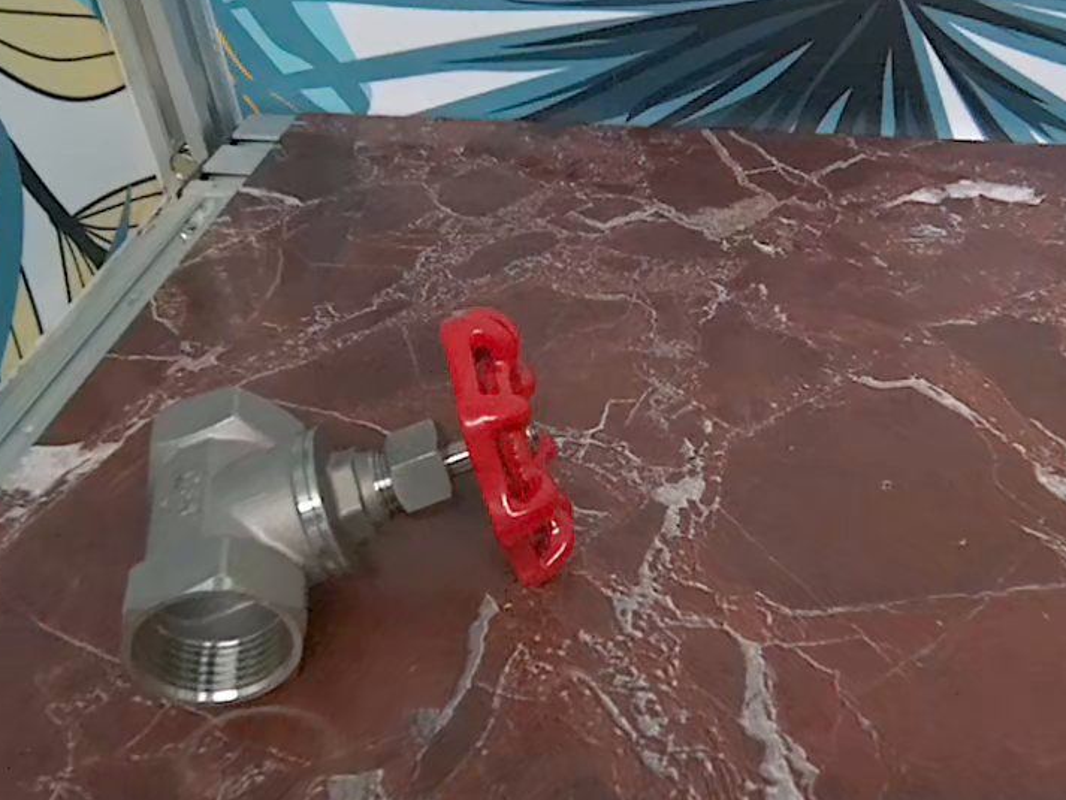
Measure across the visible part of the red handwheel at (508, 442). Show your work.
Real span: about 6.1 cm
Edges: (471, 311), (548, 580)
Span in the image = sqrt((548 - 471)^2 + (580 - 311)^2) = 280 px
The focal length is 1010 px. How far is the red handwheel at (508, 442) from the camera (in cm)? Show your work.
Depth = focal length * real span / span in the image = 1010 * 6.1 / 280 = 22.0 cm
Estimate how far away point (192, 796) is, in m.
0.217
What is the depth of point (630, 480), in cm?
27.7
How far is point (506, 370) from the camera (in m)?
0.225
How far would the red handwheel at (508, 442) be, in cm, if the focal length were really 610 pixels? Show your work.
Depth = focal length * real span / span in the image = 610 * 6.1 / 280 = 13.3 cm
